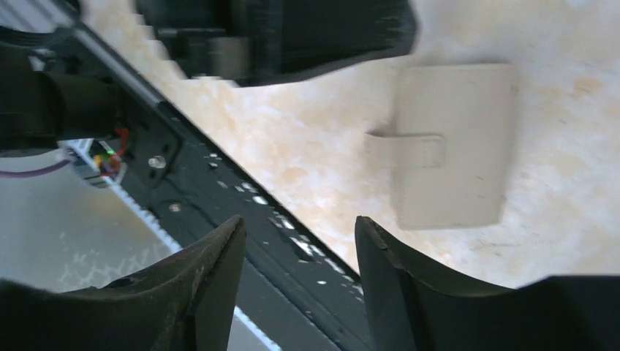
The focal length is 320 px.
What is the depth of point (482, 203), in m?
0.209
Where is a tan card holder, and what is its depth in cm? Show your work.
Position in the image: (446, 151)
Edge pixels: (441, 66), (441, 228)
Span in the image = 228 - 66 = 162 px
True span ≈ 10.4 cm
Depth = focal length × true span / span in the image = 320 × 10.4 / 162 = 20.5 cm
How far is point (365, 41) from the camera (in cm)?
11.3
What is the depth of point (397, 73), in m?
0.233
